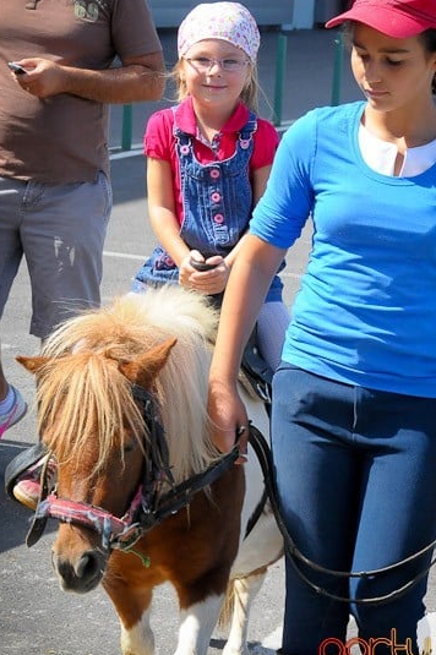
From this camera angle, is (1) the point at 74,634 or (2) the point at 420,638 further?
(1) the point at 74,634

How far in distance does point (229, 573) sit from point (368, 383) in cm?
83

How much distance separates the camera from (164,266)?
14.5 feet

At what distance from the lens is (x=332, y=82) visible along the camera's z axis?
855 inches

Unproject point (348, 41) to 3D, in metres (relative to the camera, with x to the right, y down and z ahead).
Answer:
(0.32, -0.71, 3.17)

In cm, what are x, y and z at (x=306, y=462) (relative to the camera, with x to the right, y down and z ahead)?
(22, 33, 316)

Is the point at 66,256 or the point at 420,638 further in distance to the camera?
the point at 66,256

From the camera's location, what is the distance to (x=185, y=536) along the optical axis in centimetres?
346

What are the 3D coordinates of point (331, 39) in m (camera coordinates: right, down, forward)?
(2.98, -7.58, 33.58)

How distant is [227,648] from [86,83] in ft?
7.51

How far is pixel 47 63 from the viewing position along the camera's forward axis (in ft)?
16.3

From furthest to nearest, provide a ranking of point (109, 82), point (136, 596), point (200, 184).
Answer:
point (109, 82) → point (200, 184) → point (136, 596)

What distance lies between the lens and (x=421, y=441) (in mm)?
3092

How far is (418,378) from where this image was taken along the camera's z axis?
311 centimetres

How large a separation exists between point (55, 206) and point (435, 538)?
2.69m

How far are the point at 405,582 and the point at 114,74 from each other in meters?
2.80

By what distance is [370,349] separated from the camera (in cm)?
311

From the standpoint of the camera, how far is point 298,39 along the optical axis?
32.8m

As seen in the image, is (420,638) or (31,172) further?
(31,172)

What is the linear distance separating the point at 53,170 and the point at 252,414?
1.81 meters

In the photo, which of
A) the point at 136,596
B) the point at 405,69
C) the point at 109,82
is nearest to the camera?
the point at 405,69

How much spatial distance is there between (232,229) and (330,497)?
1.38m

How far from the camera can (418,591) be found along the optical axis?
10.4ft
